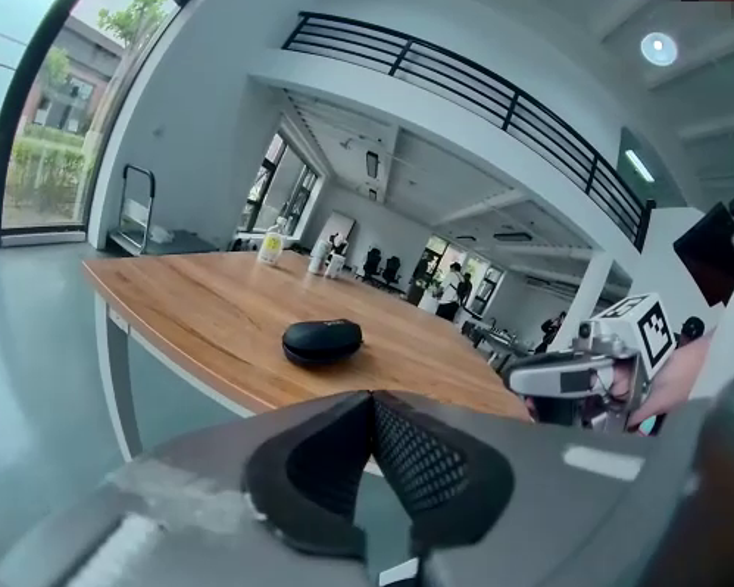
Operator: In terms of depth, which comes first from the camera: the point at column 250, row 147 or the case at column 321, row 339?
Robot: case at column 321, row 339
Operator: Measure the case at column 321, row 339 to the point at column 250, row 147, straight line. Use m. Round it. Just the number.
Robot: 3.4
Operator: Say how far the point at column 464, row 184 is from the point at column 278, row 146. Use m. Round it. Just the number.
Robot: 3.3
